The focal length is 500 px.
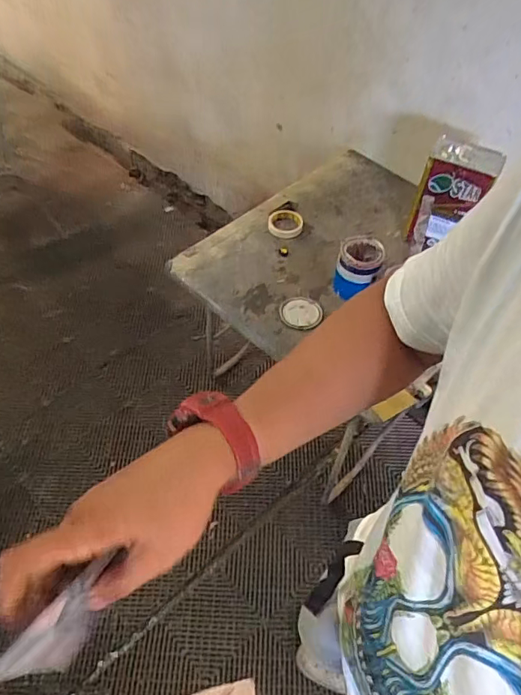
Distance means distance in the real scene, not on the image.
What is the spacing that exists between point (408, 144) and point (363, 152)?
18.2 cm

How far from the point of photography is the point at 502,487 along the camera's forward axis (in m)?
0.26

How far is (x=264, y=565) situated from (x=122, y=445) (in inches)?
24.43

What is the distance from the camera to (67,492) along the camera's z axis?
158.0 centimetres

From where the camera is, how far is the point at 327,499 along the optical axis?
1.49m

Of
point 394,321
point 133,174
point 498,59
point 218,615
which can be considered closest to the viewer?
point 394,321

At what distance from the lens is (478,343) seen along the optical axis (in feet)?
1.01

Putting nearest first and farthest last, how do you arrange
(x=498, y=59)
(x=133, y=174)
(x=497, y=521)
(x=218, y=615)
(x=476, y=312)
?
(x=497, y=521)
(x=476, y=312)
(x=498, y=59)
(x=218, y=615)
(x=133, y=174)

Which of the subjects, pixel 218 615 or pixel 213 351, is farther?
pixel 213 351

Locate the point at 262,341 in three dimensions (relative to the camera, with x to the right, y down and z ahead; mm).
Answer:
(6, -13, 1164)

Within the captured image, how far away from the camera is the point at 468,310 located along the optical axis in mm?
326

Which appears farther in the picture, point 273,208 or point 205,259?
point 273,208

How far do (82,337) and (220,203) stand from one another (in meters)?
1.09

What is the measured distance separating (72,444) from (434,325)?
152.8cm

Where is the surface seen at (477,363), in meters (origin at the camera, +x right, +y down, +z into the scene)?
(0.134, 0.010, 0.305)

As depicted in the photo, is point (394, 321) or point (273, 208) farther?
point (273, 208)

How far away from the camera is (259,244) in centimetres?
134.4

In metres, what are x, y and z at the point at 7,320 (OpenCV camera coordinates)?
(-0.992, -0.104, 1.967)

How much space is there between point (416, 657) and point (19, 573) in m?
0.27

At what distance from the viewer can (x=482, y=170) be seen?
46.97 inches

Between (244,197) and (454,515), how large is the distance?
2431 mm

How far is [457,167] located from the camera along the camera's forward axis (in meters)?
1.19

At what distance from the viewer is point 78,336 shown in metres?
1.94
